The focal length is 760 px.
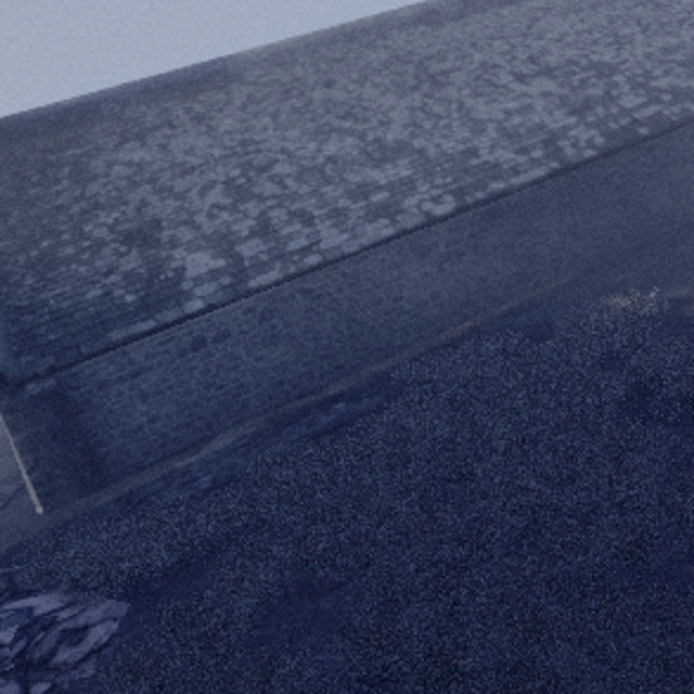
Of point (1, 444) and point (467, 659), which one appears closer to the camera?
point (467, 659)

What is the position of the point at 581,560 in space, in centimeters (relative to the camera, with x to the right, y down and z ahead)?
(252, 224, 829)

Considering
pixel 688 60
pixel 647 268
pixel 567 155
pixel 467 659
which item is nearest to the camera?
pixel 467 659

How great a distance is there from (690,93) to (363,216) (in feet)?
37.0

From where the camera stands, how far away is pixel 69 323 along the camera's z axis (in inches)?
675

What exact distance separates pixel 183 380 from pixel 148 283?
2441 millimetres

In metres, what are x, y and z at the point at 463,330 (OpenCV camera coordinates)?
(2.96, -0.50, 19.22)

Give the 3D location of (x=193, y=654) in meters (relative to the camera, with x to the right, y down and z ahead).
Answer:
(-1.79, 3.55, 9.26)

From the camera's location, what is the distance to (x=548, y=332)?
55.1 feet

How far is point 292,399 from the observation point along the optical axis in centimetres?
1856

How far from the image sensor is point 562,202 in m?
20.5

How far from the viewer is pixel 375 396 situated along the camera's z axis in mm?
16657

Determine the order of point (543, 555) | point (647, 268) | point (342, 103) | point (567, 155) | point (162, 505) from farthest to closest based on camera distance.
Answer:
point (342, 103) > point (567, 155) > point (647, 268) > point (162, 505) > point (543, 555)

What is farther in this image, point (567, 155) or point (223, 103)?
point (223, 103)

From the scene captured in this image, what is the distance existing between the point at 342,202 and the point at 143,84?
312 inches

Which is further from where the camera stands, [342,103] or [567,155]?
[342,103]

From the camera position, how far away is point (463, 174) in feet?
65.7

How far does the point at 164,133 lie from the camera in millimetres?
20914

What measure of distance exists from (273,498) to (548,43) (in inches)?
729

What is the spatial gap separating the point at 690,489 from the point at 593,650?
8.43ft

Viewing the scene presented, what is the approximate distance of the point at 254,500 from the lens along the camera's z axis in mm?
12885

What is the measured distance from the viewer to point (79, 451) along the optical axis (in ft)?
54.9

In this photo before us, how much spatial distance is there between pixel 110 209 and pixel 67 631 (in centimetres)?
1119
